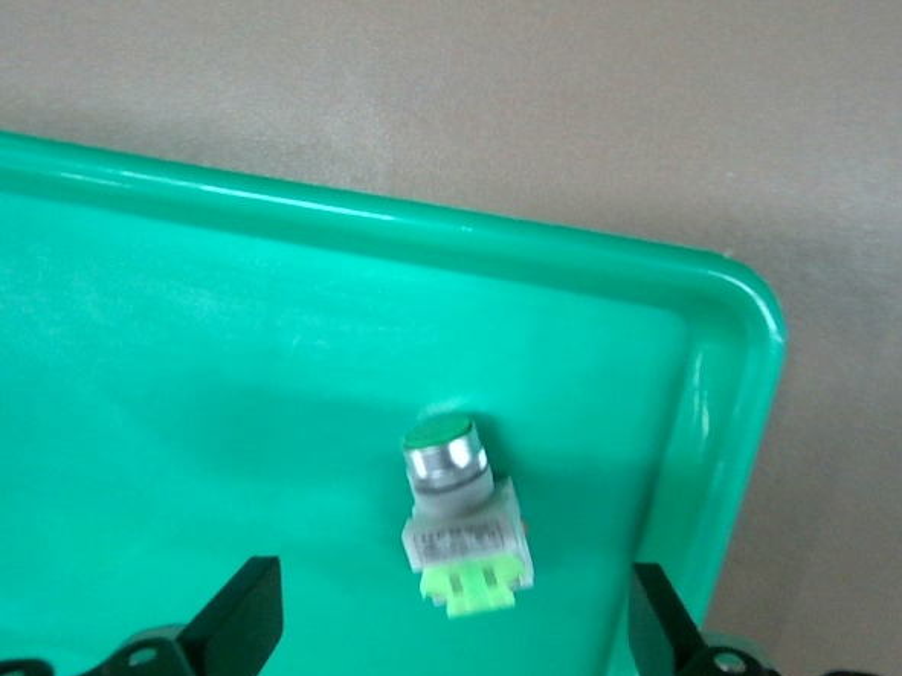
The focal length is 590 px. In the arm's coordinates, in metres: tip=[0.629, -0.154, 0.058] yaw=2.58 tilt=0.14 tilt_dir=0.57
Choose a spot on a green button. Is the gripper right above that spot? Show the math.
Green button: pixel (458, 518)
Where the gripper would land: (467, 541)
Offset right in the picture ≈ -0.003 m
Offset up in the picture ≈ 0.007 m
Picture right, in the arm's axes = (cos(yaw), sin(yaw)) = (cos(2.58), sin(2.58)) = (-0.846, 0.533)
Picture up, in the arm's axes = (-sin(yaw), cos(yaw)) = (-0.533, -0.846)
Move = offset right × picture right + offset up × picture up = -0.003 × (-0.846, 0.533) + 0.007 × (-0.533, -0.846) = (-0.001, -0.008) m
Goal = tip + move = (0.629, -0.154) + (-0.001, -0.008) = (0.628, -0.162) m
Distance to move = √((-0.001)² + (-0.008)²) = 0.008 m
Lined up (within 0.02 m)? 0.008 < 0.02, so yes
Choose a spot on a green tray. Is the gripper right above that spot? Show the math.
Green tray: pixel (228, 338)
Where the gripper would land: (467, 541)
Offset right in the picture ≈ -0.088 m
Offset up in the picture ≈ 0.065 m
Picture right, in the arm's axes = (cos(yaw), sin(yaw)) = (cos(2.58), sin(2.58)) = (-0.846, 0.533)
Picture up, in the arm's axes = (-sin(yaw), cos(yaw)) = (-0.533, -0.846)
Move = offset right × picture right + offset up × picture up = -0.088 × (-0.846, 0.533) + 0.065 × (-0.533, -0.846) = (0.040, -0.102) m
Goal = tip + move = (0.629, -0.154) + (0.040, -0.102) = (0.669, -0.256) m
Distance to move = √(0.040² + (-0.102)²) = 0.110 m
Lined up (within 0.02 m)? 0.110 ≥ 0.02, so no
